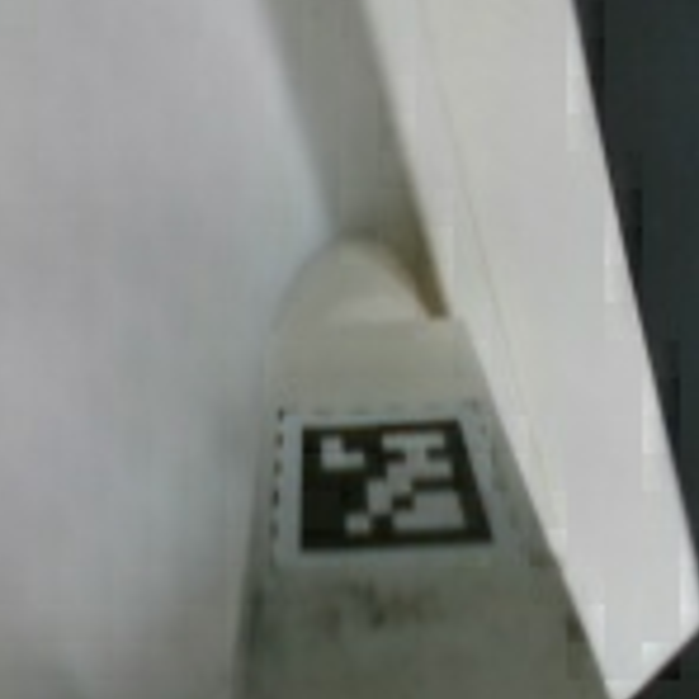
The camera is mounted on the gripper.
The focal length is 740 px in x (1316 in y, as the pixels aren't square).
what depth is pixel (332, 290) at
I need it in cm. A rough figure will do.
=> 13cm
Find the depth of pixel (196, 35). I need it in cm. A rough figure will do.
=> 14cm
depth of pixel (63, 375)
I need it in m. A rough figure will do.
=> 0.14m
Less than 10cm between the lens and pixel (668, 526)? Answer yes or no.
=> No
